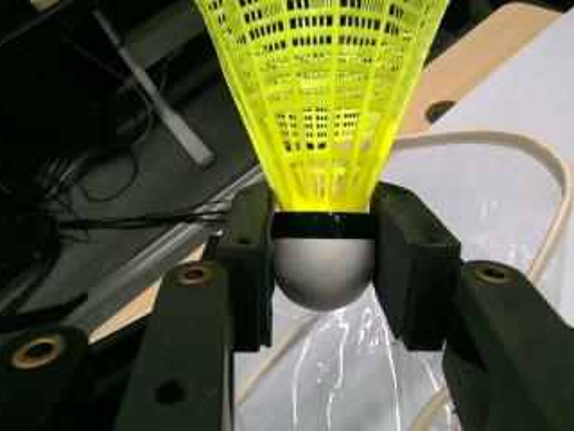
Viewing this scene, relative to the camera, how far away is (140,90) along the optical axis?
1.788 meters

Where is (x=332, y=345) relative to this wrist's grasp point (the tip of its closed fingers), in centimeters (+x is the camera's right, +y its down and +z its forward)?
(3.1, 11.8, 25.9)

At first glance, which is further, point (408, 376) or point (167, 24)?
point (167, 24)

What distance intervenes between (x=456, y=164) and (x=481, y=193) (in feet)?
0.157

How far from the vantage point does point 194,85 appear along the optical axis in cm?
182.7

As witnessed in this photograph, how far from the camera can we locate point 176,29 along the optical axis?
5.087ft

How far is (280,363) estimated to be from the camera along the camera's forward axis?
37.7 centimetres

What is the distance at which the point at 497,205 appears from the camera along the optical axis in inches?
15.94

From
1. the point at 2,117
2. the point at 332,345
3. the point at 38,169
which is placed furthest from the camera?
the point at 38,169

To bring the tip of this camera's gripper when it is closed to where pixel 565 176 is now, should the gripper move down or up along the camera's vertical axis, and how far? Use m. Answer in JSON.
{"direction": "up", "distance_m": 0.025}

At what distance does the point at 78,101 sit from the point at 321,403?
4.869ft

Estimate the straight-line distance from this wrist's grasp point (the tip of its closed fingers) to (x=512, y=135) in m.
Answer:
0.157

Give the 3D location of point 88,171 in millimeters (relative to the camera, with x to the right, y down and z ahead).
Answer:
(-852, -189, 1680)

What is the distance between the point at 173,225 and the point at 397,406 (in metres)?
1.188

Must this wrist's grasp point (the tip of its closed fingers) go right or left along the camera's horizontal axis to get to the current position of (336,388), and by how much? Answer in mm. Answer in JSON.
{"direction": "right", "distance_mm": 32}

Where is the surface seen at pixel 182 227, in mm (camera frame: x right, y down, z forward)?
(-369, 41, 1376)

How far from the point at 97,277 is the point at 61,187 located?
0.549 metres

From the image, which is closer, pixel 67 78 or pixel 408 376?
pixel 408 376

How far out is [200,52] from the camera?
1.976 m

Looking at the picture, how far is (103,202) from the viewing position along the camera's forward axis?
155.7cm

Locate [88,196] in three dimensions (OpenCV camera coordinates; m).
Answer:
(-0.810, -0.077, 1.598)

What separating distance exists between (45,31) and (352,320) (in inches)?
33.66

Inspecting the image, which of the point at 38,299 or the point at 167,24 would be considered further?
the point at 167,24

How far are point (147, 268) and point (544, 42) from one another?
122.7 centimetres

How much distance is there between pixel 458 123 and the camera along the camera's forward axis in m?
0.478

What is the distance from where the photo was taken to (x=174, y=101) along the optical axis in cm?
179.4

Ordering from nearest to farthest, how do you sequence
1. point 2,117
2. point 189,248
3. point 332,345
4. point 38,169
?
point 332,345 < point 189,248 < point 2,117 < point 38,169
